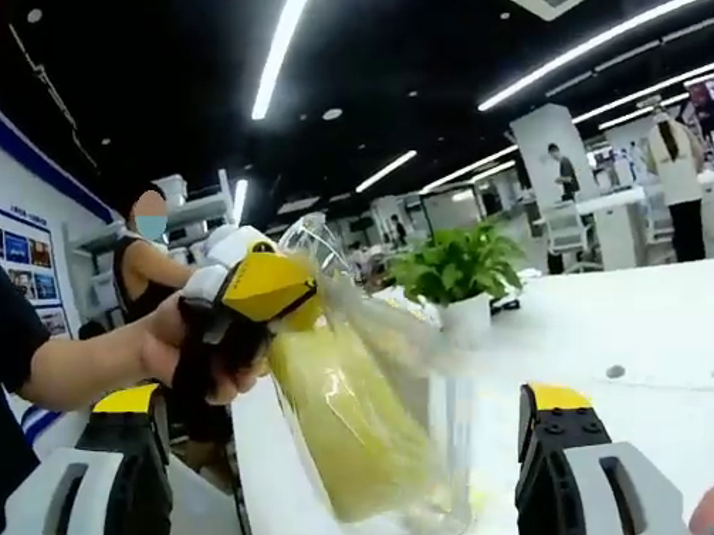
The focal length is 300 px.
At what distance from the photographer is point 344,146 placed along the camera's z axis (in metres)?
4.224

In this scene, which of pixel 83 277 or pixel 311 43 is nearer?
pixel 83 277

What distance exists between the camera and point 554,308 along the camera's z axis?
2.369 feet

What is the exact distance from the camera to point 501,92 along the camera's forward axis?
10.511 ft

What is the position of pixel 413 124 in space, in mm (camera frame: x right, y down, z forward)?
(875, -2144, 4097)

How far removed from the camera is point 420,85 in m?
3.113

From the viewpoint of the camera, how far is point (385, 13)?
1.845m

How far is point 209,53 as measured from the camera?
1.684 metres

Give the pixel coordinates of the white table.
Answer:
(680,335)

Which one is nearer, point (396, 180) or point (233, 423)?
point (233, 423)

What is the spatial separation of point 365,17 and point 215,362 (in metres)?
2.730

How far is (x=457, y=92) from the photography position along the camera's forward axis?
341.3 cm

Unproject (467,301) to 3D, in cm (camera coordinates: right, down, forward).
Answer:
(27.5, 8.5, 70.9)

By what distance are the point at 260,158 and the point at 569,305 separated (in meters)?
3.927

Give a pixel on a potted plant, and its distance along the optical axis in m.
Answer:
[453,264], 0.697 m

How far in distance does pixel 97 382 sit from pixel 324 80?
3162 mm

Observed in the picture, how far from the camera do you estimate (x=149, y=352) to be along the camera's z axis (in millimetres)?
193

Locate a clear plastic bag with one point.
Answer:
(361, 420)

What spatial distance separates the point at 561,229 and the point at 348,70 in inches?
109.67

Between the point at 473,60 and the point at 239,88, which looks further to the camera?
the point at 473,60
